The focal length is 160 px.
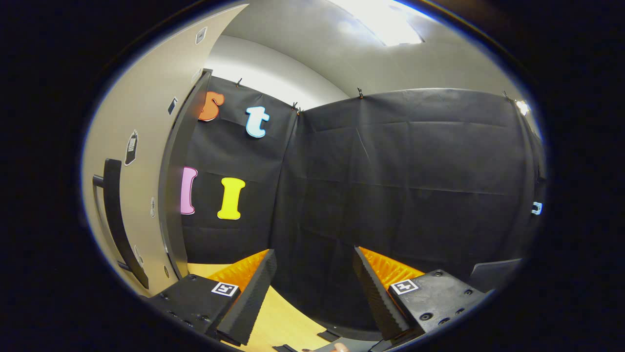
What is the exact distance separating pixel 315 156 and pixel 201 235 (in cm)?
89.7

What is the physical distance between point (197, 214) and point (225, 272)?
2.826ft

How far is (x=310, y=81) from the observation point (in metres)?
1.395

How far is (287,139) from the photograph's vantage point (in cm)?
110.9

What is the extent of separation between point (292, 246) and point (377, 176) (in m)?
0.697

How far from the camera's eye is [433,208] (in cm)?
51.9

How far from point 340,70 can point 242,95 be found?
1.375m

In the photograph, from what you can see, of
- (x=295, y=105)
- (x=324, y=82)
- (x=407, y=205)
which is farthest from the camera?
(x=324, y=82)

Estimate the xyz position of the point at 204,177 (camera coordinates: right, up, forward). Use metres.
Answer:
(-0.620, 0.014, 0.727)

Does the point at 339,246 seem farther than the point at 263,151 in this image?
No

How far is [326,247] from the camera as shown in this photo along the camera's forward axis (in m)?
0.774

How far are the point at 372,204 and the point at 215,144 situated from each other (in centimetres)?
92.6

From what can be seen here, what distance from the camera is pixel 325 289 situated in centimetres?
70.9

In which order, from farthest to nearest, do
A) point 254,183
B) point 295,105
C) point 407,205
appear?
point 295,105 > point 254,183 > point 407,205

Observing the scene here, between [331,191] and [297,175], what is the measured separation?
282 mm

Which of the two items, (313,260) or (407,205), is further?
(313,260)

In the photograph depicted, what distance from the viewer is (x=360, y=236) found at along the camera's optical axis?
2.252 feet

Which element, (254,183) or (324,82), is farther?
(324,82)

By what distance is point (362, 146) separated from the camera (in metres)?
0.782

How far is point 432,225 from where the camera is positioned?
1.658 feet

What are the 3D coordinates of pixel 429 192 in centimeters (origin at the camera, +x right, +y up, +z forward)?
(50.2, -6.4, 54.5)

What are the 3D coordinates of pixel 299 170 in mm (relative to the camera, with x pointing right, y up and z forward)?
(-97, 69, 1001)

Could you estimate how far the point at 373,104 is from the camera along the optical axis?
2.586 ft
